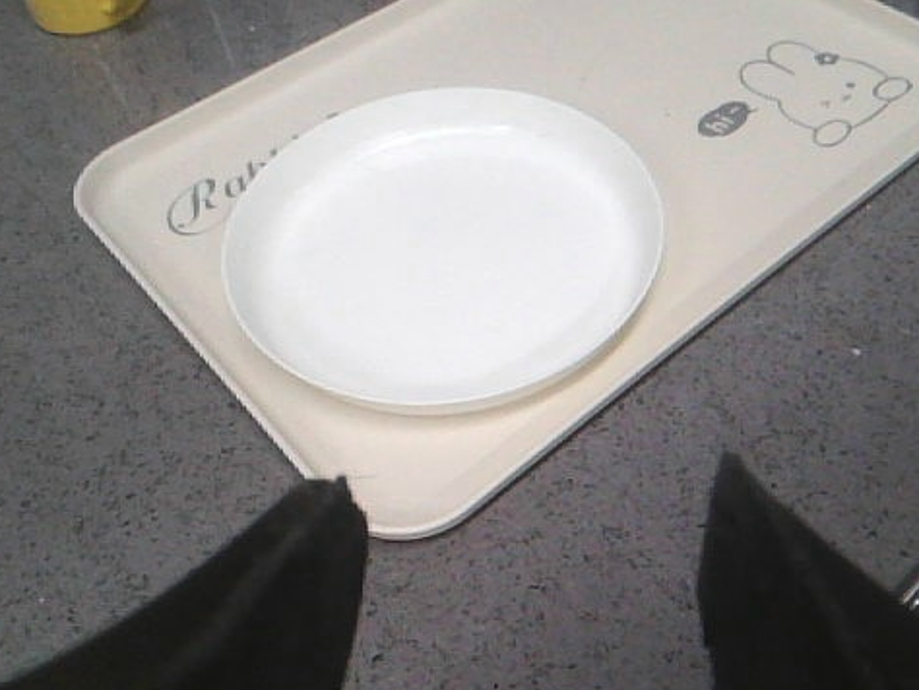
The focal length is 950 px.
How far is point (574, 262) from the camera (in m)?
0.401
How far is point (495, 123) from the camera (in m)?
0.452
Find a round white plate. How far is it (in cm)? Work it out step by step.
Location: (446, 245)
Edges: (225, 250), (660, 250)
Size in the image = 660 - 225 = 435 px
Real size ≈ 18.0 cm
Depth = focal length · real size / size in the image = 950 · 18.0 / 435 = 39.3 cm
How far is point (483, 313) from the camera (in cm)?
38.7
